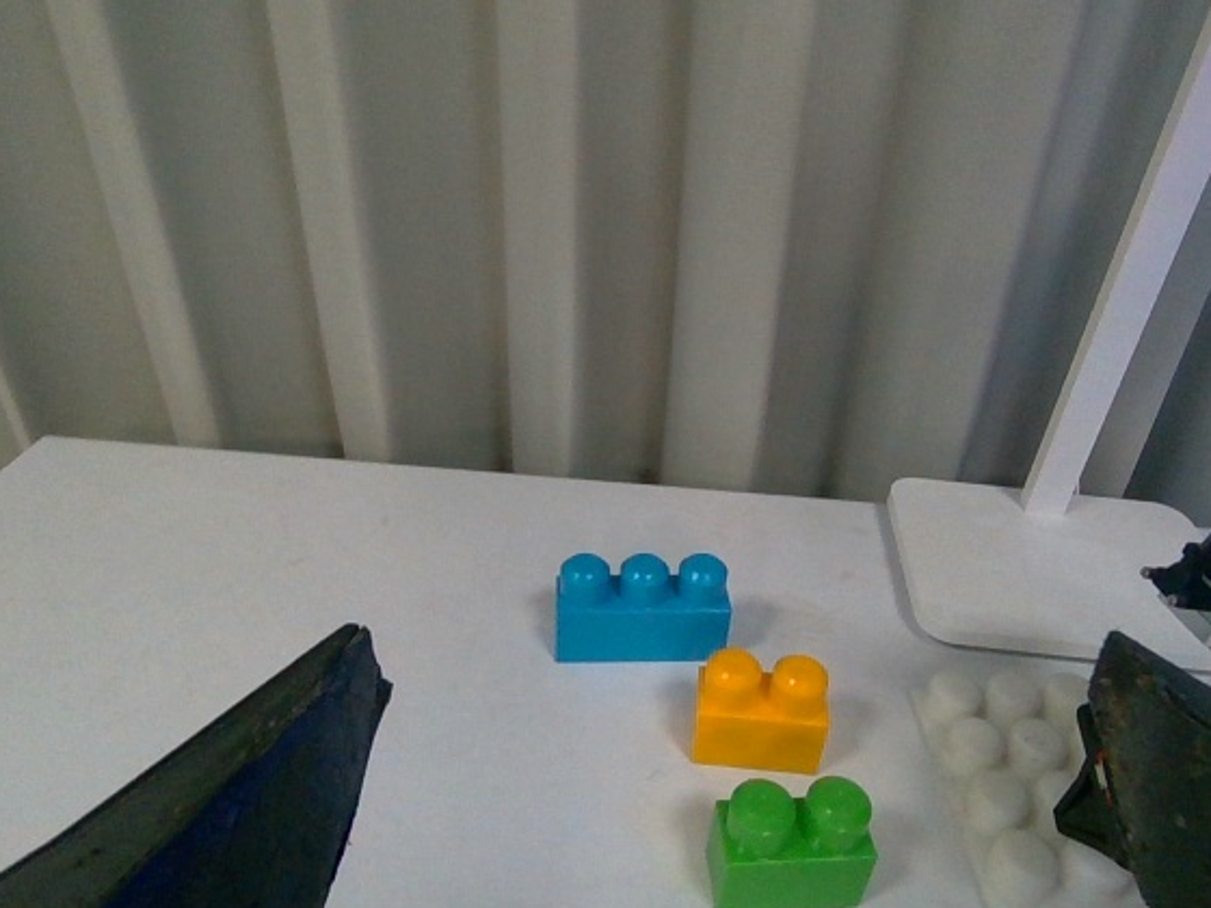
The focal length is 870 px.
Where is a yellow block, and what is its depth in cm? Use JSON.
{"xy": [760, 720], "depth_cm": 41.8}
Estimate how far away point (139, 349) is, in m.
0.702
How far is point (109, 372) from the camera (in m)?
0.718
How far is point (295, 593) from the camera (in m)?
0.538
